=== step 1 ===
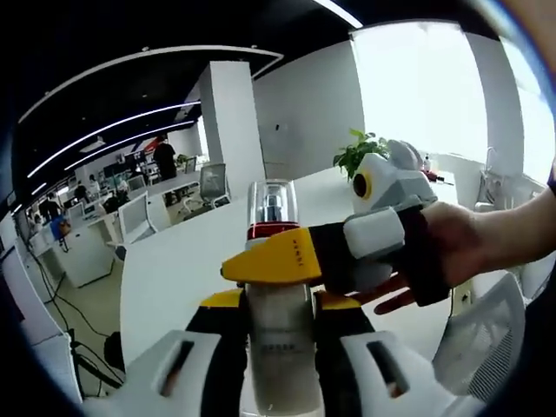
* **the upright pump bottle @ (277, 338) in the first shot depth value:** 0.08 metres
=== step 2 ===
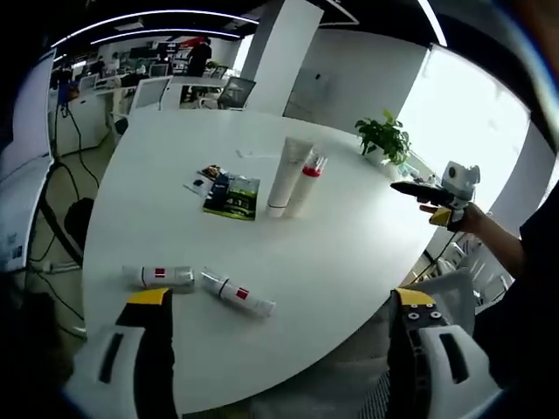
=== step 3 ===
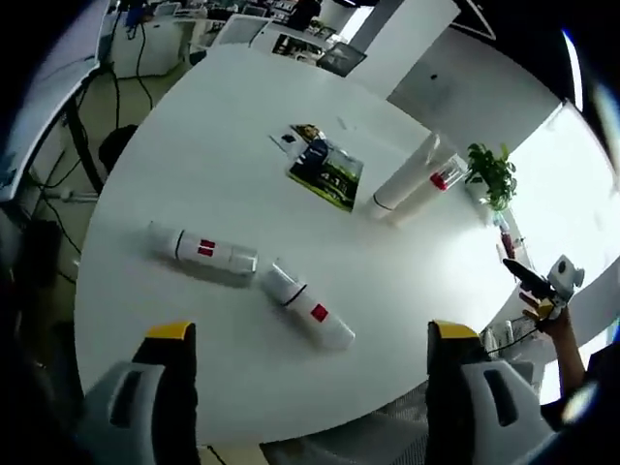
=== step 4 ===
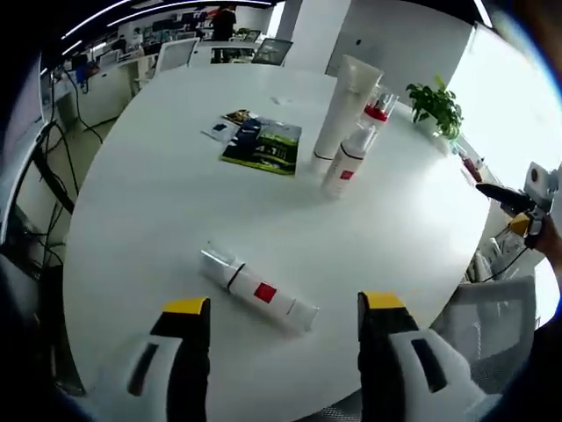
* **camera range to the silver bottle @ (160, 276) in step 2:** 0.21 metres
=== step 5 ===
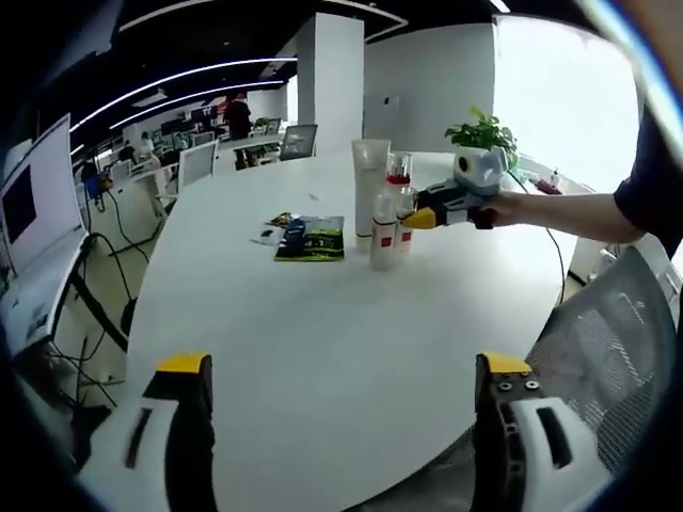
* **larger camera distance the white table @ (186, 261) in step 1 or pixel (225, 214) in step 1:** pixel (225, 214) in step 1
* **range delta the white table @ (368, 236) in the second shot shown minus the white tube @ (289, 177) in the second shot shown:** 0.13 metres
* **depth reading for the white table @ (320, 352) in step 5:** 0.23 metres
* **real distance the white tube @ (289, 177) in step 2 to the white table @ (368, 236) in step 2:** 0.30 metres
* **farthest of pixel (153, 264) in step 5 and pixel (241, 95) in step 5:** pixel (241, 95) in step 5
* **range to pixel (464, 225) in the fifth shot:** 0.48 metres
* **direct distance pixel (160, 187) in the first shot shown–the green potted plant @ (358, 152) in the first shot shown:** 2.68 metres
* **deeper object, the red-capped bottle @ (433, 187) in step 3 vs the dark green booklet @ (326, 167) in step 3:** the dark green booklet
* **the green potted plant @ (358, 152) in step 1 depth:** 0.93 metres
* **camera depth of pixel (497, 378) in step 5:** 0.07 metres
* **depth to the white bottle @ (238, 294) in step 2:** 0.24 metres
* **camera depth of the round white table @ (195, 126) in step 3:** 0.27 metres
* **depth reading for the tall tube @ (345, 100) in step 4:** 0.19 metres
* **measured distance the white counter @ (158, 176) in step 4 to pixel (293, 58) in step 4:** 2.81 metres
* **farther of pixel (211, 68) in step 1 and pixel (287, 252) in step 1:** pixel (211, 68) in step 1
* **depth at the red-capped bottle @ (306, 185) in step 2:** 0.38 metres
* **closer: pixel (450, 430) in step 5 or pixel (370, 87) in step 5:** pixel (450, 430) in step 5
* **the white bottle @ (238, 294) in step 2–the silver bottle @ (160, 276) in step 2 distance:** 0.12 metres
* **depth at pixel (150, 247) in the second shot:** 0.26 metres
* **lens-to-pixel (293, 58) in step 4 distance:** 2.00 metres
